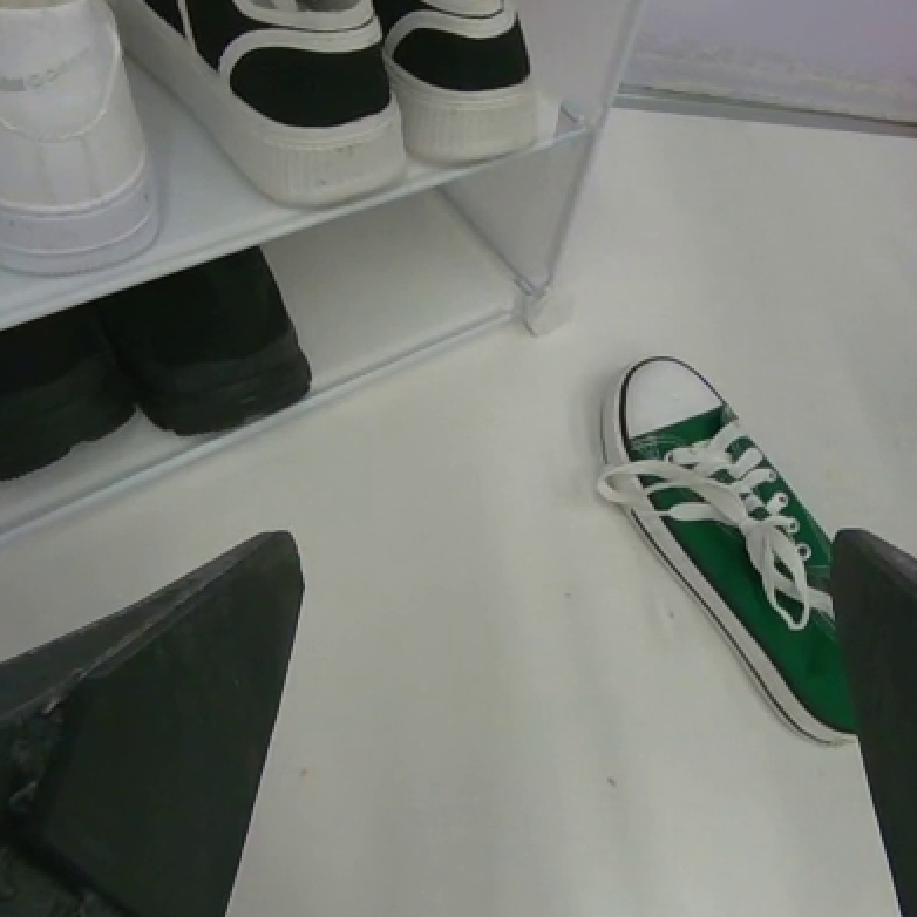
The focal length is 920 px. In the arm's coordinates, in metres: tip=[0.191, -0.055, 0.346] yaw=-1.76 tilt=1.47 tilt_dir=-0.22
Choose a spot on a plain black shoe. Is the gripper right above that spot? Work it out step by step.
Plain black shoe: pixel (10, 397)
Where the gripper would land: (374, 863)
Offset right in the image ≈ -0.191 m
Offset up in the image ≈ 0.180 m
Image right, in the arm's axes = (cos(yaw), sin(yaw)) = (cos(-1.76), sin(-1.76)) = (-0.188, -0.982)
Image up, in the arm's axes = (-sin(yaw), cos(yaw)) = (0.982, -0.188)
Move = offset right × image right + offset up × image up = -0.191 × (-0.188, -0.982) + 0.180 × (0.982, -0.188) = (0.213, 0.154) m
Target = tip + move = (0.191, -0.055) + (0.213, 0.154) = (0.404, 0.099) m
Length of the move = √(0.213² + 0.154²) = 0.263 m
Lined up (within 0.02 m)? 0.263 ≥ 0.02, so no
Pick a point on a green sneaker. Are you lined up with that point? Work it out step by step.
Green sneaker: pixel (704, 496)
Where the gripper would land: (374, 863)
Offset right in the image ≈ 0.162 m
Offset up in the image ≈ 0.191 m
Image right, in the arm's axes = (cos(yaw), sin(yaw)) = (cos(-1.76), sin(-1.76)) = (-0.188, -0.982)
Image up, in the arm's axes = (-sin(yaw), cos(yaw)) = (0.982, -0.188)
Move = offset right × image right + offset up × image up = 0.162 × (-0.188, -0.982) + 0.191 × (0.982, -0.188) = (0.157, -0.195) m
Target = tip + move = (0.191, -0.055) + (0.157, -0.195) = (0.348, -0.250) m
Length of the move = √(0.157² + (-0.195)²) = 0.250 m
Lined up (within 0.02 m)? 0.250 ≥ 0.02, so no
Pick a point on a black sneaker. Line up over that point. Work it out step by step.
Black sneaker: pixel (202, 336)
Where the gripper would land: (374, 863)
Offset right in the image ≈ -0.116 m
Offset up in the image ≈ 0.228 m
Image right, in the arm's axes = (cos(yaw), sin(yaw)) = (cos(-1.76), sin(-1.76)) = (-0.188, -0.982)
Image up, in the arm's axes = (-sin(yaw), cos(yaw)) = (0.982, -0.188)
Move = offset right × image right + offset up × image up = -0.116 × (-0.188, -0.982) + 0.228 × (0.982, -0.188) = (0.246, 0.071) m
Target = tip + move = (0.191, -0.055) + (0.246, 0.071) = (0.437, 0.016) m
Length of the move = √(0.246² + 0.071²) = 0.256 m
Lined up already (within 0.02 m)? 0.256 ≥ 0.02, so no
